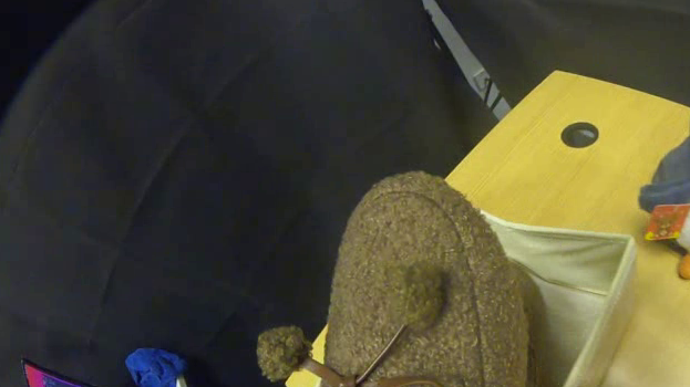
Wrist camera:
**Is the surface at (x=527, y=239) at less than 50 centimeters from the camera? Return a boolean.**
true

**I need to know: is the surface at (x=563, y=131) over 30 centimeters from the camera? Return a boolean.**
true

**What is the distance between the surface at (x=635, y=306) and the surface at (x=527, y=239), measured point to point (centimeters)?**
18.1

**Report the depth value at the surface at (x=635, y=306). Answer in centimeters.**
27.0

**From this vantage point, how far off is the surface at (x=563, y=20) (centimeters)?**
52.5

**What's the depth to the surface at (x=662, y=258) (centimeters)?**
27.7

